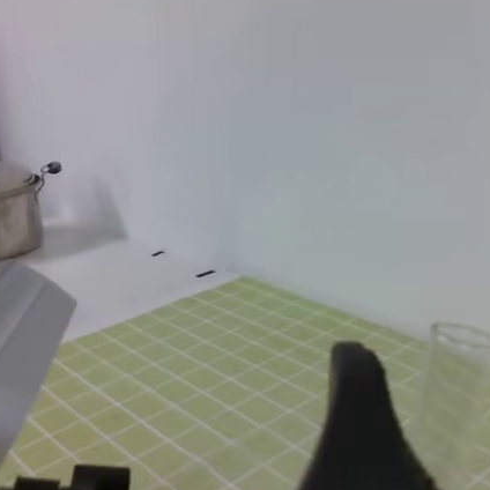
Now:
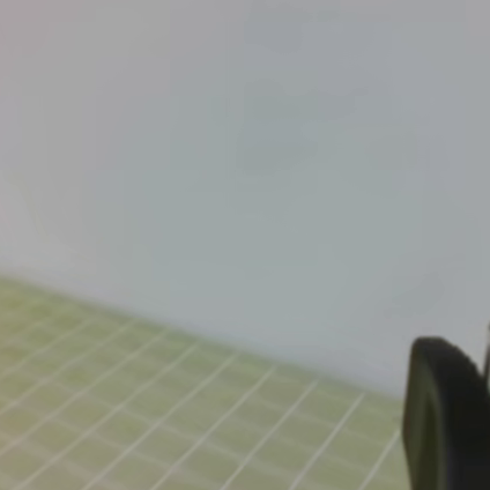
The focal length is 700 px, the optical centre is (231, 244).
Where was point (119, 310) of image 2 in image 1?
[398, 329]
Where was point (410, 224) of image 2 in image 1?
out of view
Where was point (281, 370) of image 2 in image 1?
out of view
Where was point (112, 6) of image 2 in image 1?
[423, 42]
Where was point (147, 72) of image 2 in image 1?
[453, 102]
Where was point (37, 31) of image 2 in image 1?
[345, 68]
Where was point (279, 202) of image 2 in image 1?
out of view
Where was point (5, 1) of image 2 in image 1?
[317, 42]
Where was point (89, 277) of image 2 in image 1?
[370, 296]
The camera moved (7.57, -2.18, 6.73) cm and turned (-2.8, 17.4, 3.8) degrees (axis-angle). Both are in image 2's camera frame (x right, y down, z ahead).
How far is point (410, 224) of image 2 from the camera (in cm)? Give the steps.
Match in image 1: out of view, so can't triangulate
Estimated depth ≈ 61.7 cm
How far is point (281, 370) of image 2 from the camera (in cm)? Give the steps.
Match in image 1: out of view, so can't triangulate
Estimated depth ≈ 73.1 cm
